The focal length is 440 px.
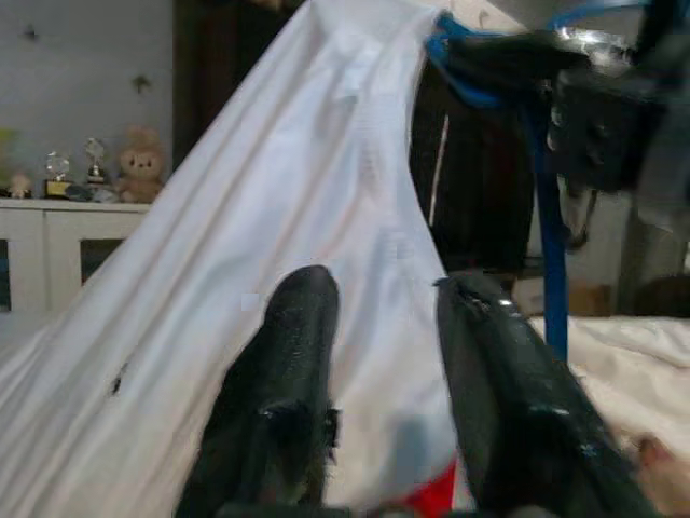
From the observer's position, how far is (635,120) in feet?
0.452

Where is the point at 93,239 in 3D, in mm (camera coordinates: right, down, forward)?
(-565, -44, 959)

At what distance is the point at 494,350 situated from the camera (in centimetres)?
6.8

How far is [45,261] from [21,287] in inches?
2.69

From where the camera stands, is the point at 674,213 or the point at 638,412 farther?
the point at 638,412

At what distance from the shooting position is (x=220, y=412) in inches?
2.44

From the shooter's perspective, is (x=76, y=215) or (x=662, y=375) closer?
(x=662, y=375)

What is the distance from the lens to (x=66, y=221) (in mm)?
926

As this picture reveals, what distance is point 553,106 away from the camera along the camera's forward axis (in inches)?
6.37

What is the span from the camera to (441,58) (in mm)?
214

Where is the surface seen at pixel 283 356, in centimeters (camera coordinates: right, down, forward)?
(-1.0, 1.5, 6.6)

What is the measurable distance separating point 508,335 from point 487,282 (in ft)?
0.066

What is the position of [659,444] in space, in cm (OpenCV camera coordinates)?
(21.7, 12.9, 30.2)

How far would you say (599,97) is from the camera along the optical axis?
144 mm

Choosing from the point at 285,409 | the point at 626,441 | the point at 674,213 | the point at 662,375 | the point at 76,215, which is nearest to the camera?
the point at 285,409

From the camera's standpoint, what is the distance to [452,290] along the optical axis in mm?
87

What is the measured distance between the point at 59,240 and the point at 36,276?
0.088m

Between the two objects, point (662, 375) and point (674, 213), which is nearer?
point (674, 213)

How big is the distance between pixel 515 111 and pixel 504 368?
0.517 feet

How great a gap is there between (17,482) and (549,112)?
25.9 cm

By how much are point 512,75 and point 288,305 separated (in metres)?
0.161

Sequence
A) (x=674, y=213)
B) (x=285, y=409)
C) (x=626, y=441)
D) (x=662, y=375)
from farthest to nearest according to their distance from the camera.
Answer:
(x=662, y=375) → (x=626, y=441) → (x=674, y=213) → (x=285, y=409)

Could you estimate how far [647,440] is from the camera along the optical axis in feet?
1.031
